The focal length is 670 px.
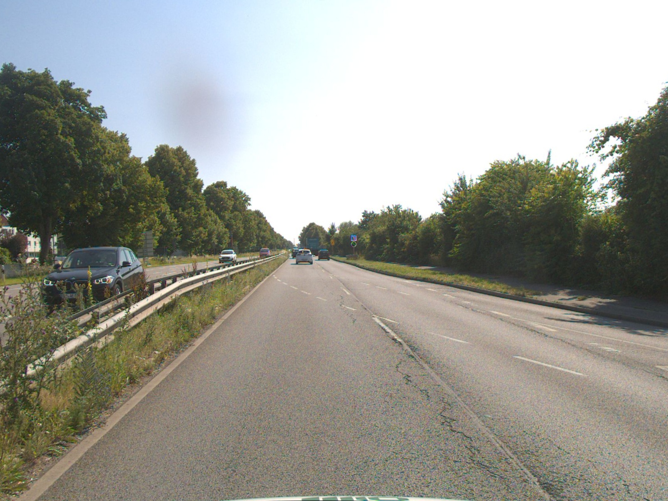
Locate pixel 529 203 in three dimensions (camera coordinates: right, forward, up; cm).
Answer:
(916, 3182, 212)

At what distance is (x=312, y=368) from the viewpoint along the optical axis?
8.68 metres

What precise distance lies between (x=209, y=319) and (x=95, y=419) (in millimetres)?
7433

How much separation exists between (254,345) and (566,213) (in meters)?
21.0

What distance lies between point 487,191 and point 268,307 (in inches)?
950

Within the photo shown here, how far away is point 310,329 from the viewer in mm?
12888

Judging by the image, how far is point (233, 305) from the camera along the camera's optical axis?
697 inches

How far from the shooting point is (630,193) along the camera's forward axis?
2207 cm

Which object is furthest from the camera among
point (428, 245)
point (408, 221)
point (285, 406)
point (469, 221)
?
point (408, 221)

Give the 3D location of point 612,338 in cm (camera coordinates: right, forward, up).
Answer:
(535, 1308, -161)

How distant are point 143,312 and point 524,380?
6.05 meters

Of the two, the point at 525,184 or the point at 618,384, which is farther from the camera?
the point at 525,184

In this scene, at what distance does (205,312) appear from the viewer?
13.6m

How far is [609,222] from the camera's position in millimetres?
25284

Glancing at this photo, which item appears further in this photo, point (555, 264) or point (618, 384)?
point (555, 264)

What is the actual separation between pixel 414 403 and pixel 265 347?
4063 mm

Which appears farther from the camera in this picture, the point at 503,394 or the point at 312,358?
the point at 312,358

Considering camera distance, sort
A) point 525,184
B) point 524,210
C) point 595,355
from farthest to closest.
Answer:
point 525,184
point 524,210
point 595,355

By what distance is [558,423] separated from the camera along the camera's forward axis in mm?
6240

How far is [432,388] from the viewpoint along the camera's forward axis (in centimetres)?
766

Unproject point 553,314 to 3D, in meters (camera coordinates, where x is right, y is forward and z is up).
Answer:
(5.85, 18.13, -1.63)

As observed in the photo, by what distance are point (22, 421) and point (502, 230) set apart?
34072mm

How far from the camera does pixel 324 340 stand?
11511 mm
